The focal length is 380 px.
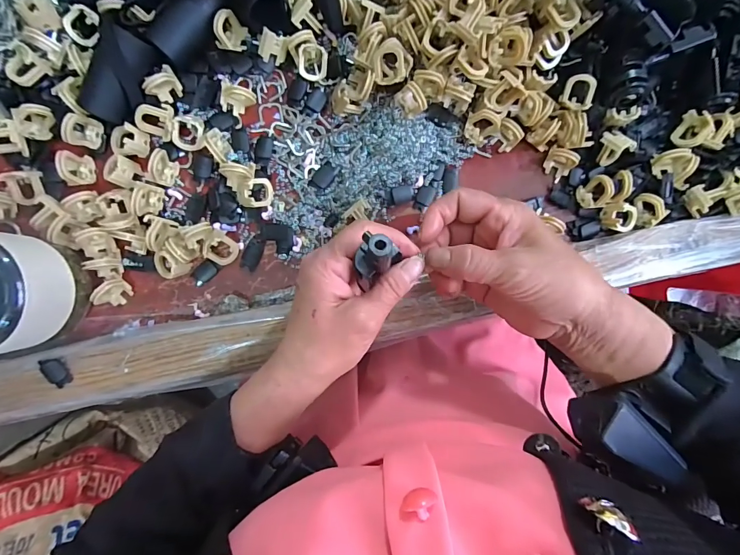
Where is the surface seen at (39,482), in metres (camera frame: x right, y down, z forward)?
(-0.534, 0.332, 0.620)

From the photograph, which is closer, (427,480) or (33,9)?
(427,480)

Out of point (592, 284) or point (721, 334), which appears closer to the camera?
point (592, 284)

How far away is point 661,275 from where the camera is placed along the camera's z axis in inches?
11.96

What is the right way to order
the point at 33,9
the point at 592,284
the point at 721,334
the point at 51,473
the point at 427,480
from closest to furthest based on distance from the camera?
1. the point at 427,480
2. the point at 592,284
3. the point at 33,9
4. the point at 721,334
5. the point at 51,473

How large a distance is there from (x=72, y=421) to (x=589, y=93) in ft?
3.050

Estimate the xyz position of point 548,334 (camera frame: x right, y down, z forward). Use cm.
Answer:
(10.8, 3.4, 23.2)

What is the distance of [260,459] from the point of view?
23.7 cm

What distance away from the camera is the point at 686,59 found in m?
0.300

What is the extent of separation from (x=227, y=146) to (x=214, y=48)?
72 millimetres

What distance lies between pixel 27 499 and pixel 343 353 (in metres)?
0.727

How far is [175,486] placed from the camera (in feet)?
0.715

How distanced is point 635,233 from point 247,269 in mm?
311

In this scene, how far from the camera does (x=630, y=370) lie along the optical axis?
0.223m

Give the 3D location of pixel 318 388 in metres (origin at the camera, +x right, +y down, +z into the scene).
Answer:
(-0.030, 0.064, 0.221)

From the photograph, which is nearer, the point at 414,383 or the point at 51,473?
the point at 414,383

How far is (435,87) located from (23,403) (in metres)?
0.380

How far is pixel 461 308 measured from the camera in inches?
11.80

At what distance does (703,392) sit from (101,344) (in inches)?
15.36

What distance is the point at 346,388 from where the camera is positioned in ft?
1.079

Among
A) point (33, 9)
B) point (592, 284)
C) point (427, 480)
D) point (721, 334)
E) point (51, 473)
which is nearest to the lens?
point (427, 480)

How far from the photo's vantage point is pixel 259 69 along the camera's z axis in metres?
0.295

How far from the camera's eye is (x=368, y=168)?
29.5 cm
